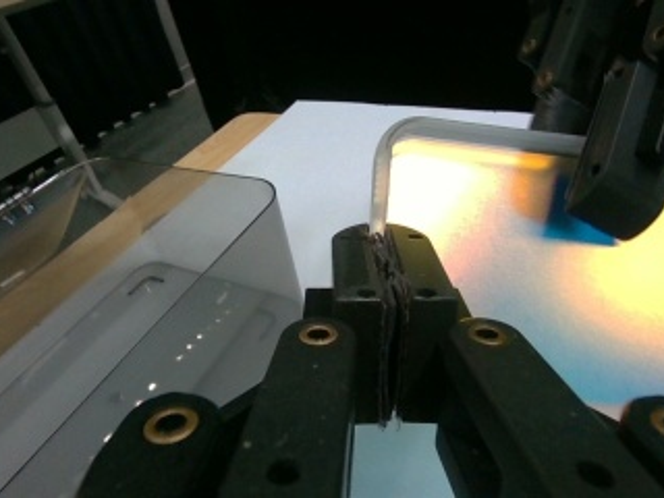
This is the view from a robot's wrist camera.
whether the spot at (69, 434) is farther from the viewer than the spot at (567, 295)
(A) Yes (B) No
(A)
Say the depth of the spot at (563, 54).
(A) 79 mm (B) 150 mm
(B)
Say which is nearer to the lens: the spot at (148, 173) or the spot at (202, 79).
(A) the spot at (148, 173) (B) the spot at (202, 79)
(A)
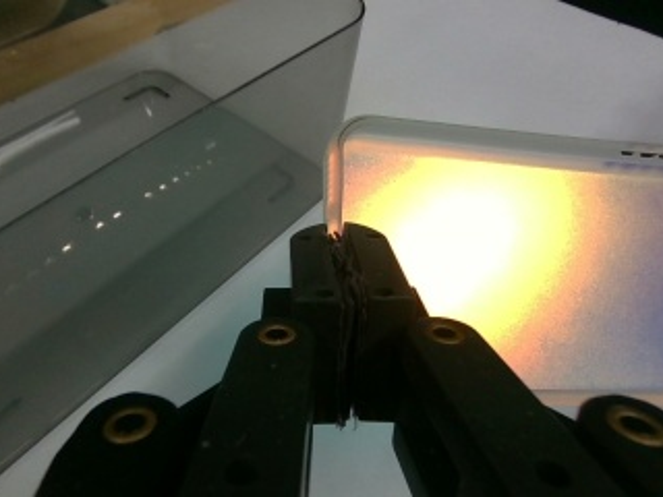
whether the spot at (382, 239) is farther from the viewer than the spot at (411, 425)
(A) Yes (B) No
(A)
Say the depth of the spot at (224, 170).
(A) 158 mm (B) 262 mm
(A)
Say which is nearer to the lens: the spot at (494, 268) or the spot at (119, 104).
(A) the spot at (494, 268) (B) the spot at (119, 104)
(A)
